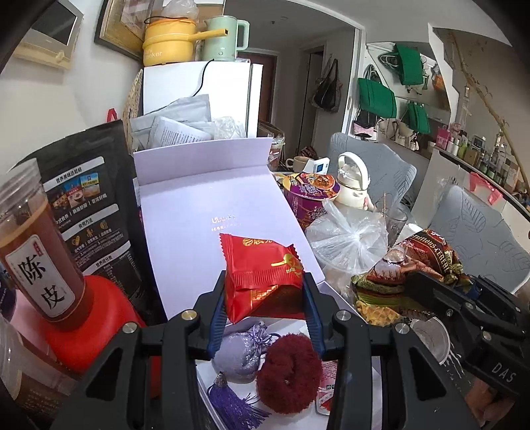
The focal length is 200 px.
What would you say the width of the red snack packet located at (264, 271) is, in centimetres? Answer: It's about 3.9 cm across.
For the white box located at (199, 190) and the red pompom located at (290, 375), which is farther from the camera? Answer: The white box, it's more distant.
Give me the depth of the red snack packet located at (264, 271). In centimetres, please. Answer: About 9.6 cm.
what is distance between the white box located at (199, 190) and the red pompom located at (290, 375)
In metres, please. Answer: Looks like 0.275 m.
